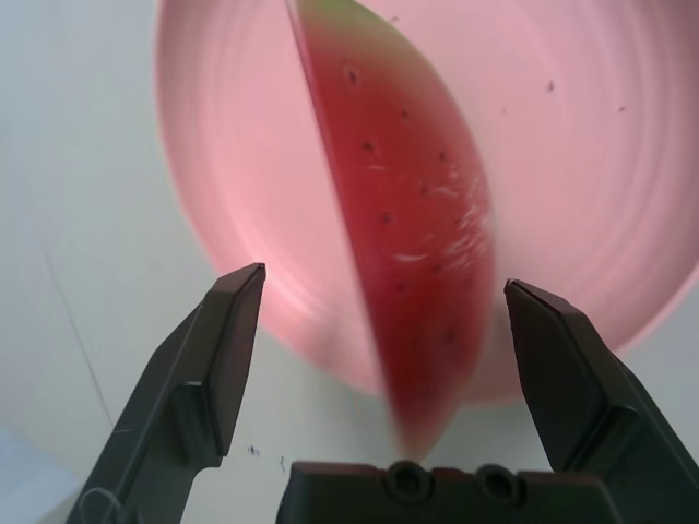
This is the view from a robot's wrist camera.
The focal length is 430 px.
* **larger camera distance the surface at (568, 71) or the surface at (617, 424):** The surface at (568, 71)
* **more distant: the surface at (552, 133) or the surface at (362, 346):** The surface at (362, 346)
* **lens-to-surface at (563, 285) distance:** 5 inches
* **the surface at (668, 54) z-depth:** 4 inches
* **the surface at (335, 224) depth value:** 7 inches
* **d(the surface at (362, 346), the surface at (552, 133)):** 5 inches
